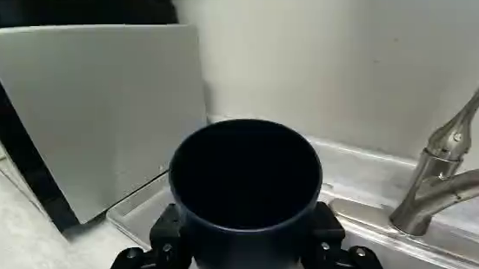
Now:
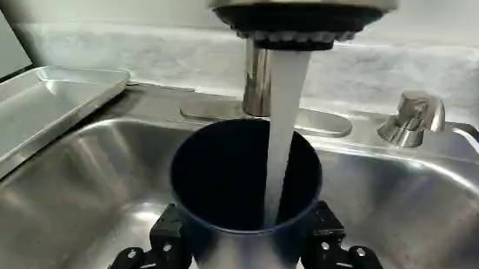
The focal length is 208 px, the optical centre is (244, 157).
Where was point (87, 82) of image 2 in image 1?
hidden
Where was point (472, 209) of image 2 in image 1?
out of view
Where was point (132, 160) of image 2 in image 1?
hidden
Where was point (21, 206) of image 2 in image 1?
hidden
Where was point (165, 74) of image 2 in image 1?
hidden
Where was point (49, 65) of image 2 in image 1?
hidden
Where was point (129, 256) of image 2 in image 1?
on the gripper
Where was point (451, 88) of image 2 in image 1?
out of view
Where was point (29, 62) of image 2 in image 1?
hidden
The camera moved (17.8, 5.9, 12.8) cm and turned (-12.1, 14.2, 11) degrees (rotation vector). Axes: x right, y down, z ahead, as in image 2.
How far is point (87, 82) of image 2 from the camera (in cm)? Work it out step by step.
Match in image 1: hidden, so can't triangulate
Estimated depth ~ 40.1 cm
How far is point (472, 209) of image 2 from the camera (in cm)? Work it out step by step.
Match in image 1: out of view, so can't triangulate
Estimated depth ~ 22.5 cm
